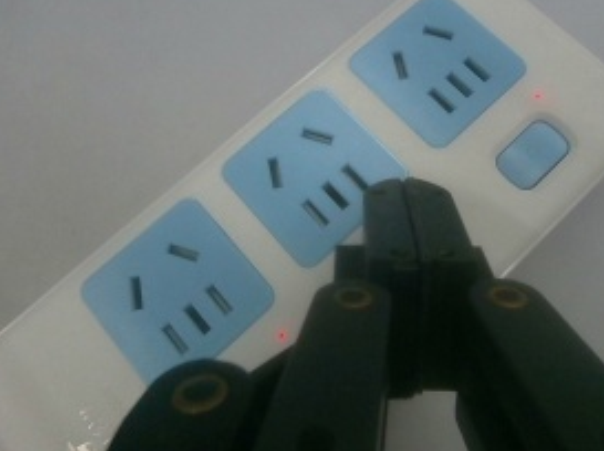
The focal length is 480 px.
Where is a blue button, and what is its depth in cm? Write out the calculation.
Position in the image: (538, 149)
Opposite edges: (508, 179), (557, 130)
Span in pixels = sqrt((557 - 508)^2 + (179 - 130)^2) = 69 px
Actual span: about 1.8 cm
Distance from the camera = focal length * actual span / span in pixels = 480 * 1.8 / 69 = 12.5 cm
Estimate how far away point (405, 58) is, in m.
0.124
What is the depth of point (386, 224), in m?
0.084
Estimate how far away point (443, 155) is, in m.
0.116
